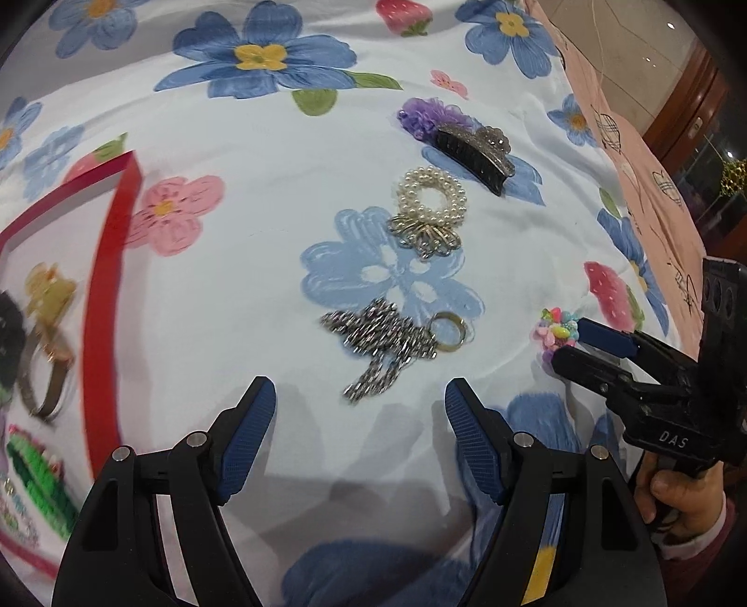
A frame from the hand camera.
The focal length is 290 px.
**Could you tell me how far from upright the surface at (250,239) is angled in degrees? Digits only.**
90

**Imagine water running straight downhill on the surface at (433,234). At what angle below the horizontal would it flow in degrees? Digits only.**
6

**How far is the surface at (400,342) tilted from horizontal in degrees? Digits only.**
1

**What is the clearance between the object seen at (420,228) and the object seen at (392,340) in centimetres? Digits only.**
4.4

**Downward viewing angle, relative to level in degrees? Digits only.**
59

